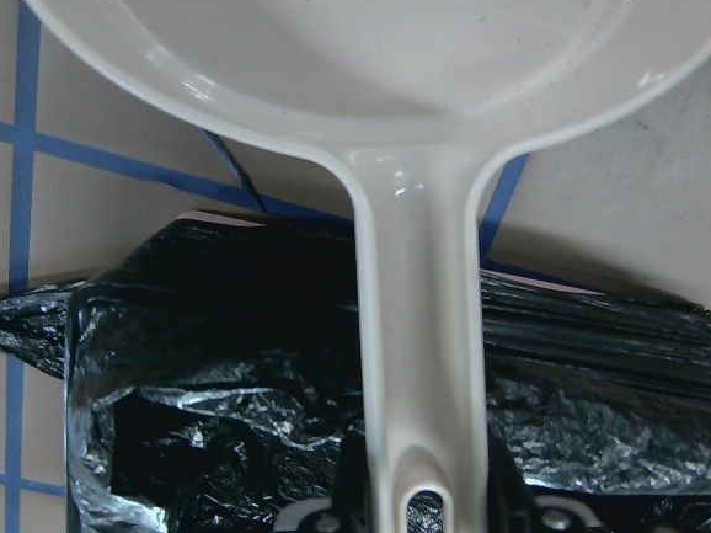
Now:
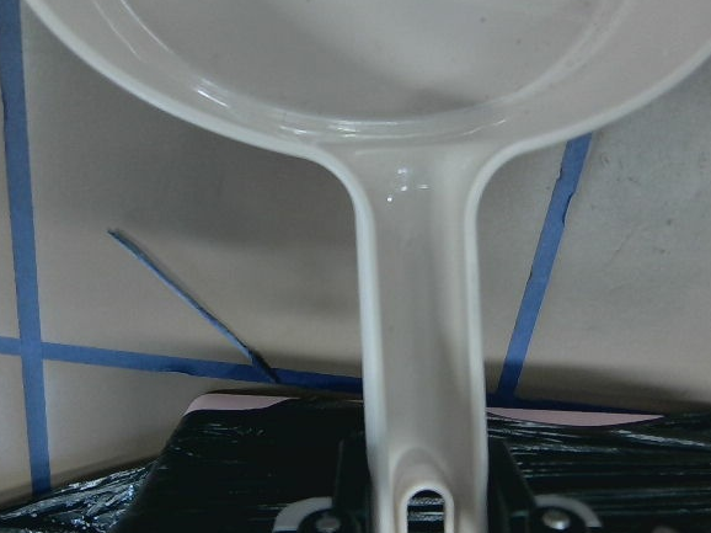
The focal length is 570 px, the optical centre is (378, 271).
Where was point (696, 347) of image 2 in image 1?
[663, 232]
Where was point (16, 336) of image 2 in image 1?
[10, 122]
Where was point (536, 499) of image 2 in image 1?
on the gripper
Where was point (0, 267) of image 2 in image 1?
[3, 45]
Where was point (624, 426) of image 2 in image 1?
[585, 294]
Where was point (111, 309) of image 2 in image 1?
[109, 107]
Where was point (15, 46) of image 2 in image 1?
out of view
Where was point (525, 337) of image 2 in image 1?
[505, 199]
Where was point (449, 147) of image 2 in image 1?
moved
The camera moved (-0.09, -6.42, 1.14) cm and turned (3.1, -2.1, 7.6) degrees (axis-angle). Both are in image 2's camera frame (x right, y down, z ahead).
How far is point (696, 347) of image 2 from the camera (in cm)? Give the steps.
In image 1: (663, 232)
Lens distortion: small
Without the rotation = (663, 232) rotated by (-3.1, 2.1, -7.6) degrees = (683, 223)
Disparity in y = 223 - 347 = -124 px
Pixels from centre = 223 - 271 = -48 px
Depth = (focal length · move down - pixels from centre · move ahead) / disparity = (570 · (-6.42) - (-48) · 1.14) / (-124) = (-3659.4 - (-54.72)) / (-124) = -3604.68 / (-124) = 29.1 cm
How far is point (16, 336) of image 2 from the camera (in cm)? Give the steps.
In image 1: (10, 122)
Lens distortion: small
Without the rotation = (10, 122) rotated by (-3.1, 2.1, -7.6) degrees = (29, 204)
Disparity in y = 204 - 336 = -132 px
Pixels from centre = 204 - 271 = -67 px
Depth = (focal length · move down - pixels from centre · move ahead) / disparity = (570 · (-6.42) - (-67) · 1.14) / (-132) = (-3659.4 - (-76.38)) / (-132) = -3583.02 / (-132) = 27.1 cm
